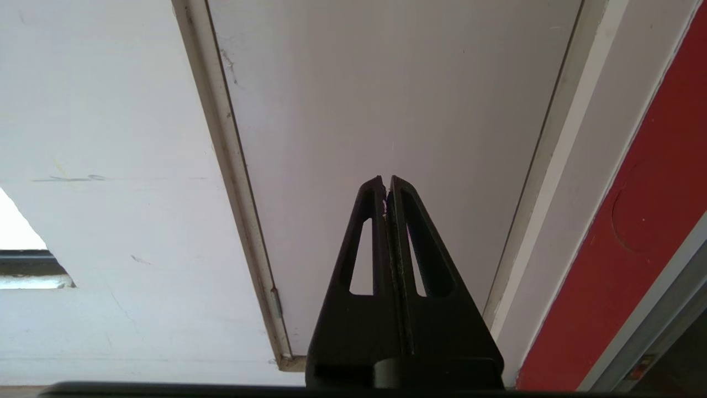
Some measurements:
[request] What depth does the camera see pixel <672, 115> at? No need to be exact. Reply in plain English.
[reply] 0.49 meters, roughly.
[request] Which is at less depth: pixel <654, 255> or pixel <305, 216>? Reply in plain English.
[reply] Pretty sure it's pixel <654, 255>.
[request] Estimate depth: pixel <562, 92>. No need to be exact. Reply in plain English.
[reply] The camera is 0.56 meters from pixel <562, 92>.
